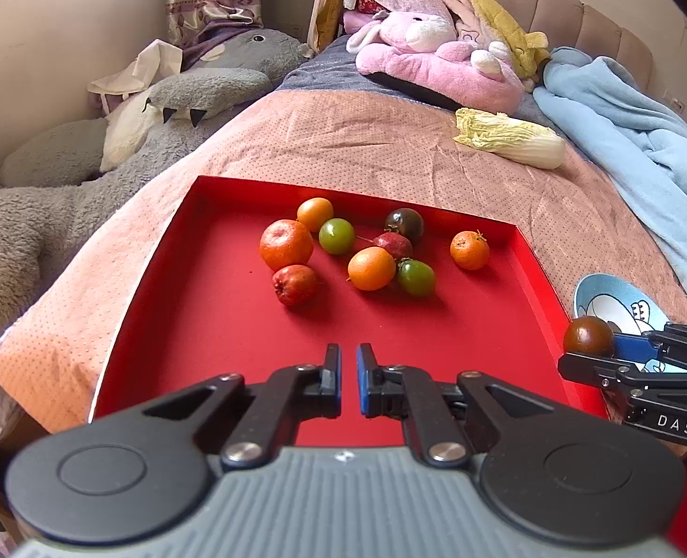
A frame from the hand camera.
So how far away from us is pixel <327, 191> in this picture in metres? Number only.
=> 0.309
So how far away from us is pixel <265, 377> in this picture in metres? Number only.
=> 0.210
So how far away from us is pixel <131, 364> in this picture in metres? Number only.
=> 0.182
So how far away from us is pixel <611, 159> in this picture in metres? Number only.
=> 0.553
